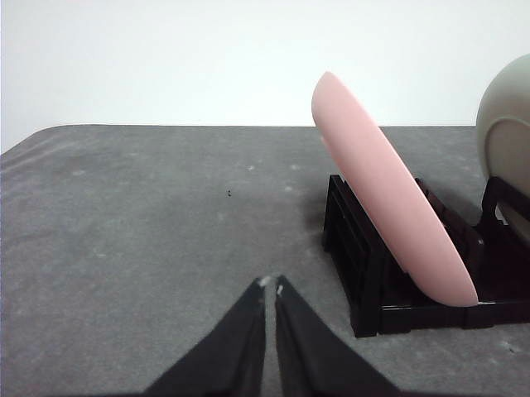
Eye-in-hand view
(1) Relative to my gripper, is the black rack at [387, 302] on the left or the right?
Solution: Right.
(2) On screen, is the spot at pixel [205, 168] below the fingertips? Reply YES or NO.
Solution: NO.
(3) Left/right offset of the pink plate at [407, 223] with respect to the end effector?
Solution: Right: 0.071 meters.
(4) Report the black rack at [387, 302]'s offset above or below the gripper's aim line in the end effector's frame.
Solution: Down: 0.097 meters.
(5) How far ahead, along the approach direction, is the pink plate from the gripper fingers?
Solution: 0.077 meters.
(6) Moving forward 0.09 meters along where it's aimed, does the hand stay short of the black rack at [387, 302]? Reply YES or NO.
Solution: YES.
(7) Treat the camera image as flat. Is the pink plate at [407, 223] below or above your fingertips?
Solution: Above.
